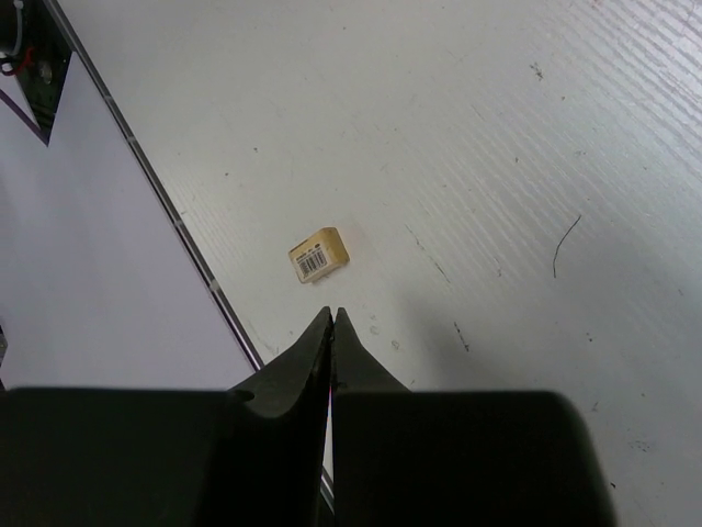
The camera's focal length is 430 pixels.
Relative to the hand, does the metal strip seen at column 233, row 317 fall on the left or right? Left, as far as I can tell.
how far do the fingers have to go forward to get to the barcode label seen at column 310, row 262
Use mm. 82 mm or so.
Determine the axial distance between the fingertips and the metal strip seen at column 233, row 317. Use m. 0.096 m ahead.
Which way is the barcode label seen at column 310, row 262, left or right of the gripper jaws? Easy: left.
